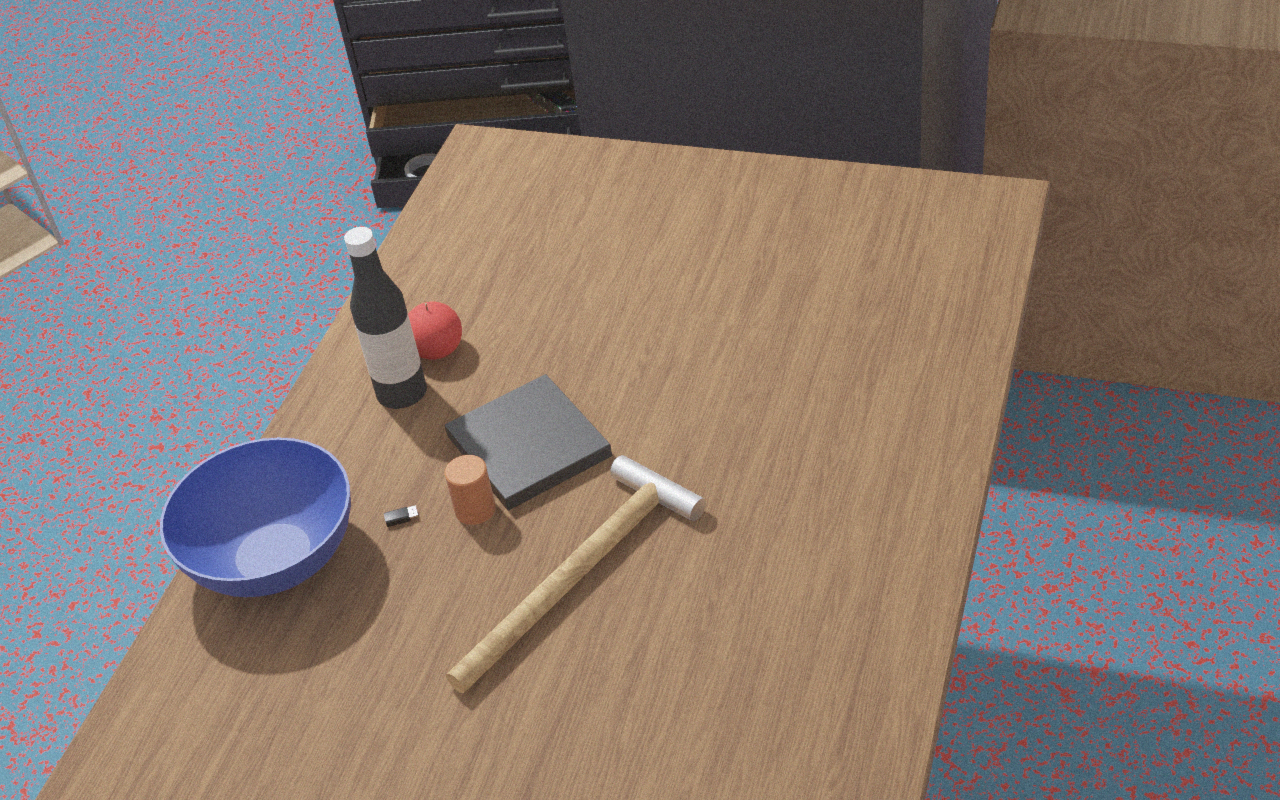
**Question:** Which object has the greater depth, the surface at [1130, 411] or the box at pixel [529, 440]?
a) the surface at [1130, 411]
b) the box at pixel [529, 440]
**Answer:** a

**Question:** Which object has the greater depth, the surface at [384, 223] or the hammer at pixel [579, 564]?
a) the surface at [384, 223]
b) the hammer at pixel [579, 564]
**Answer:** a

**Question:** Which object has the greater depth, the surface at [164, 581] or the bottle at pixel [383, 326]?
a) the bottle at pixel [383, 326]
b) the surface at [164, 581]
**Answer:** b

